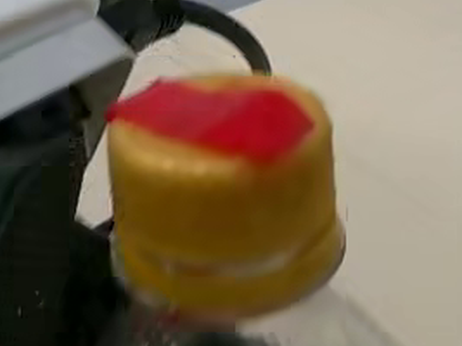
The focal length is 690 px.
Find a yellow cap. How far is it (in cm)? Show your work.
Location: (225, 230)
Edges: (112, 203), (333, 186)
Span in the image = √((333 - 112)² + (203 - 186)²) = 222 px
Actual span ≈ 2.8 cm
Distance from the camera = focal length × actual span / span in the image = 690 × 2.8 / 222 = 8.7 cm
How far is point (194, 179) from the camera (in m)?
0.079
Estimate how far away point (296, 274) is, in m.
0.085
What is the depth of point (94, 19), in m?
0.125
